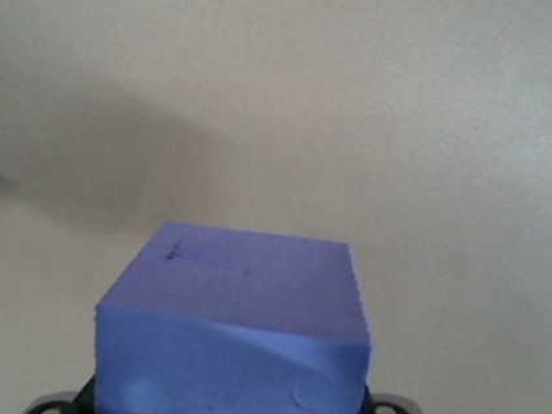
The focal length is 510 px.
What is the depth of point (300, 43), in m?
0.24
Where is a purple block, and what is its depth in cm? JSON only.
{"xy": [232, 346], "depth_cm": 10.6}
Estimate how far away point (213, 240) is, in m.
0.14
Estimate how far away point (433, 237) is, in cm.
27.0
